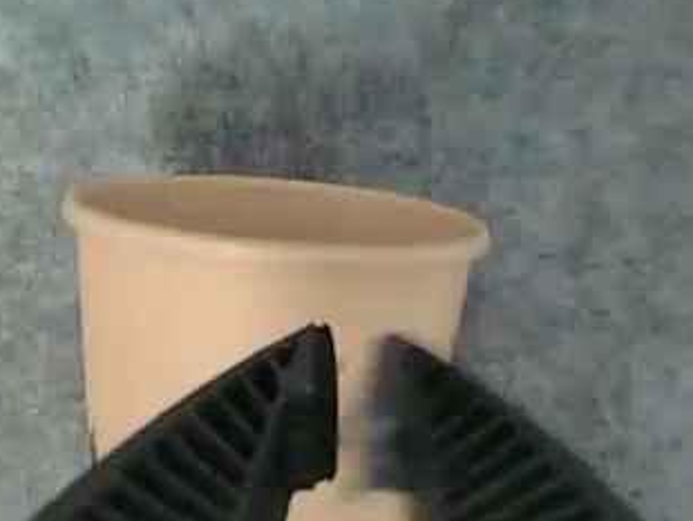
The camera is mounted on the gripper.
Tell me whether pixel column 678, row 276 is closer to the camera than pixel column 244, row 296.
no
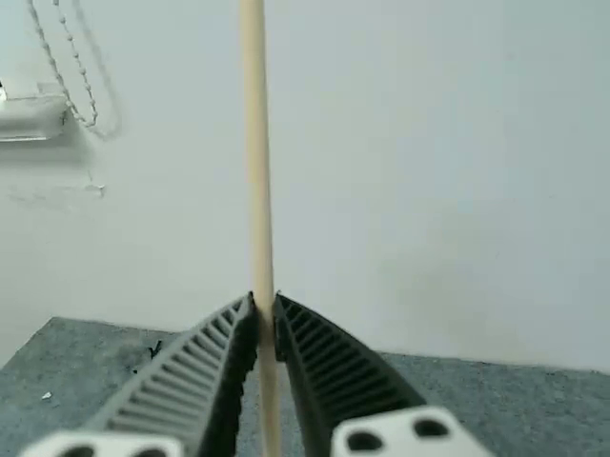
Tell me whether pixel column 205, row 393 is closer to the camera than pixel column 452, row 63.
yes
